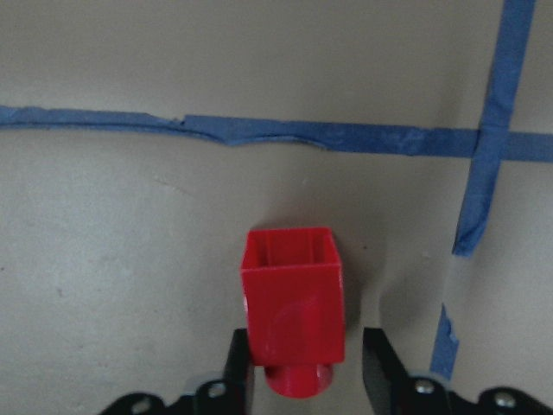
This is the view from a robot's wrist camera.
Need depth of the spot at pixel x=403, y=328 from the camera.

Approximately 16.4 centimeters.

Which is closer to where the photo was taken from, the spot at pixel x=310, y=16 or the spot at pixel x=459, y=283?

The spot at pixel x=310, y=16.

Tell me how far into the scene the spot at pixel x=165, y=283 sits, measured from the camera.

Approximately 15.8 centimeters.

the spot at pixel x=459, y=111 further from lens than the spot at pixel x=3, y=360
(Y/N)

N.

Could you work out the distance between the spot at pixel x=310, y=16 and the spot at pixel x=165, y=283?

Approximately 11.1 centimeters.

